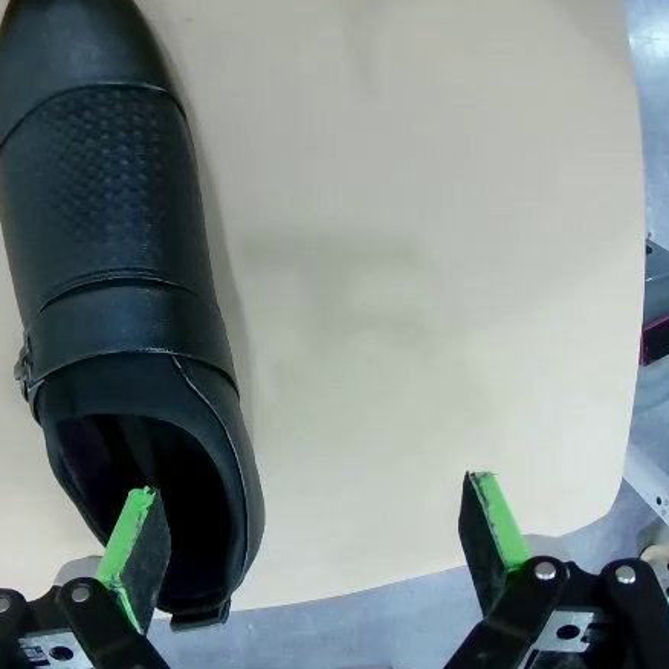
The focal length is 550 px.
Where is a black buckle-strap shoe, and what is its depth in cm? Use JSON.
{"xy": [124, 367], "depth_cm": 15.9}
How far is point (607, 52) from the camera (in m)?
0.221
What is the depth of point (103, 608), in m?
0.091
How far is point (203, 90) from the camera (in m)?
0.224
